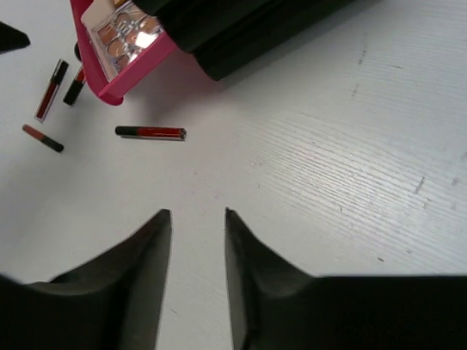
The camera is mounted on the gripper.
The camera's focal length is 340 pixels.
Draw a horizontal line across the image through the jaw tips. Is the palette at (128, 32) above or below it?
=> above
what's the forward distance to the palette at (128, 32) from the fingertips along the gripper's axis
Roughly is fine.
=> approx. 261 mm
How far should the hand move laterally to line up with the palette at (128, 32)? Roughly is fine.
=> 83 mm to the left
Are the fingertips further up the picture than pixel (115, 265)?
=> yes
